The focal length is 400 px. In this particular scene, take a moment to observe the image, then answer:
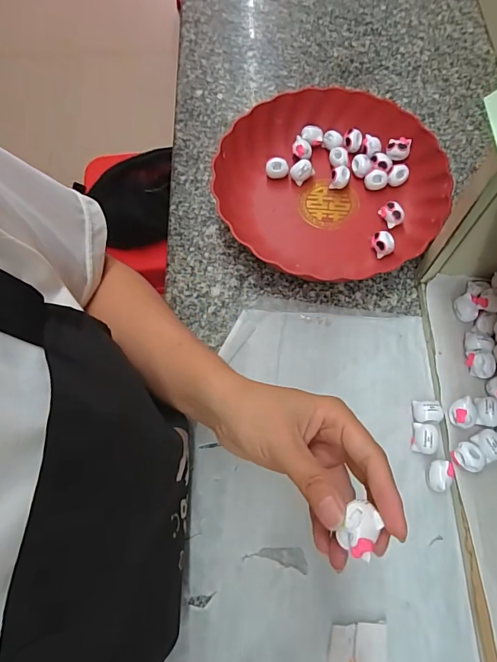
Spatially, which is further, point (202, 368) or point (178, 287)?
point (178, 287)

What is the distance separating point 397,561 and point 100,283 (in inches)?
13.05

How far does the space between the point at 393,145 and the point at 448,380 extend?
0.275 meters

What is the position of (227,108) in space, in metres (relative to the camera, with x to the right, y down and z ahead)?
(-0.025, -0.290, 0.528)

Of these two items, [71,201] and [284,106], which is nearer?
[71,201]

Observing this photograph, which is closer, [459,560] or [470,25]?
[459,560]

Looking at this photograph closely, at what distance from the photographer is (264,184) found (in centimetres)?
46.8

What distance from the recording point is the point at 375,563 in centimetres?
31.4

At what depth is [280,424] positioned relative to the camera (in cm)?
22.7

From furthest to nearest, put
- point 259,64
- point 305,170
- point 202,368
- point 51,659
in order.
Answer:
point 259,64 > point 305,170 > point 202,368 > point 51,659

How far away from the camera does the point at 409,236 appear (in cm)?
42.1

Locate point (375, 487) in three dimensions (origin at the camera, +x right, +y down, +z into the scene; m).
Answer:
(0.066, 0.081, 0.199)

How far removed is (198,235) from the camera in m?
0.453

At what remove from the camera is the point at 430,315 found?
37.5 cm

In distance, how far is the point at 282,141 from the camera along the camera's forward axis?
479mm

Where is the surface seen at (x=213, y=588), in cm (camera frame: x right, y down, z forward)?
(-2.6, 20.7, 32.4)

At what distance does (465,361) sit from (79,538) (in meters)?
0.328

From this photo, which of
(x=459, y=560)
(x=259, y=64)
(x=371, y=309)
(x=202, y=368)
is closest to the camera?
(x=202, y=368)

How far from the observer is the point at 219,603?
1.049ft

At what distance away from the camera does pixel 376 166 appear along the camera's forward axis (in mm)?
447

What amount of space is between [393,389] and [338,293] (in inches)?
4.45

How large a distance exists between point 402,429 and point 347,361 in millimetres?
80

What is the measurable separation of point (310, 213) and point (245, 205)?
7.4cm
